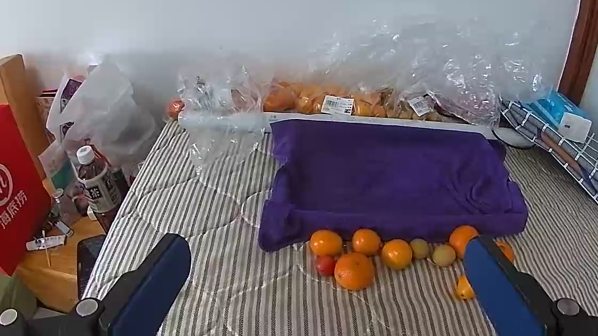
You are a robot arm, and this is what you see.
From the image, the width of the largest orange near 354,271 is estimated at 42 mm.
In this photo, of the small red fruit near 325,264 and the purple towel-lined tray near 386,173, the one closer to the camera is the small red fruit.
